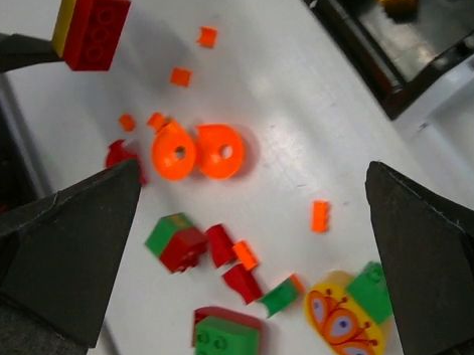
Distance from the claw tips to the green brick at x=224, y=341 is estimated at 22 cm.
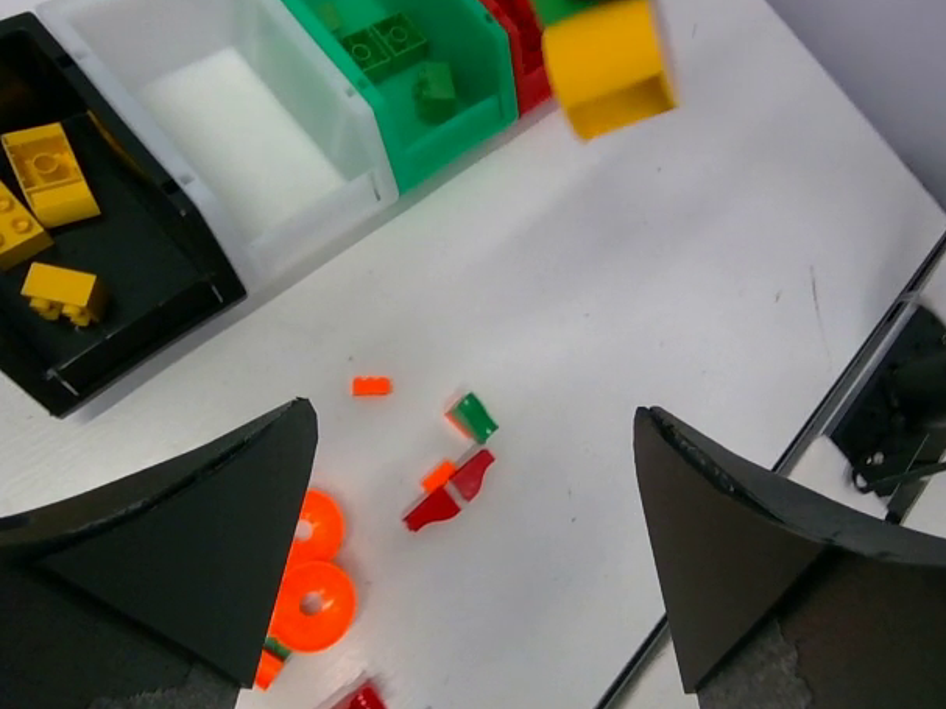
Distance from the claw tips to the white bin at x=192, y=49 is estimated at 40 cm.
